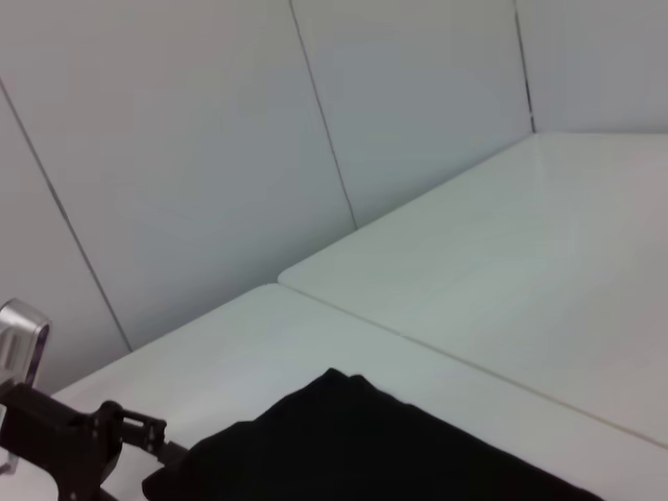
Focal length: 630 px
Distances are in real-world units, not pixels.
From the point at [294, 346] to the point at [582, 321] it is 303 millimetres.
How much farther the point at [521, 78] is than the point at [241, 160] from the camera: 199 millimetres.
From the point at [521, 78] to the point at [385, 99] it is 273 millimetres.
